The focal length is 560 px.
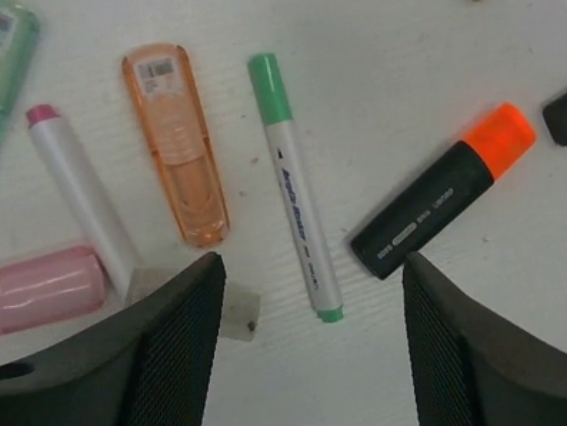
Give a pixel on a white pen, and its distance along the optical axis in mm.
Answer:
(83, 195), 231 mm

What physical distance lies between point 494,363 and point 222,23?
206 mm

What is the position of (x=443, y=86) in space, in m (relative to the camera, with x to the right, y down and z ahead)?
(0.079, -0.062, 0.266)

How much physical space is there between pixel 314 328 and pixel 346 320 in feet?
0.050

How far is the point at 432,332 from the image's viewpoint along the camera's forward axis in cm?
10.7

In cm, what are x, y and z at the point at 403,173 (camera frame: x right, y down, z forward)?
(5.8, -1.9, 26.4)

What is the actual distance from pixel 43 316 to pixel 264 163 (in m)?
0.108

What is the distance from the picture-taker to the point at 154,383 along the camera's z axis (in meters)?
0.098

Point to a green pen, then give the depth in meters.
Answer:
[294, 186], 0.246 meters

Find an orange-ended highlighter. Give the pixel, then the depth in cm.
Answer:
(443, 190), 25.3 cm

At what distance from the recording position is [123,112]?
23.8 centimetres

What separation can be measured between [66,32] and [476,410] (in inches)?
8.62

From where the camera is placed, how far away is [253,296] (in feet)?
0.792

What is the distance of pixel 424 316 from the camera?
11.6 centimetres

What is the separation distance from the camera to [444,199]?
0.830ft

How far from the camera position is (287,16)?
0.822 feet

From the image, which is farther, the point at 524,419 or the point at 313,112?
the point at 313,112

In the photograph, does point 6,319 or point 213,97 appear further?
point 213,97

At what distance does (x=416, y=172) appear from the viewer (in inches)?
10.43

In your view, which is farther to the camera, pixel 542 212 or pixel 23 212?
pixel 542 212
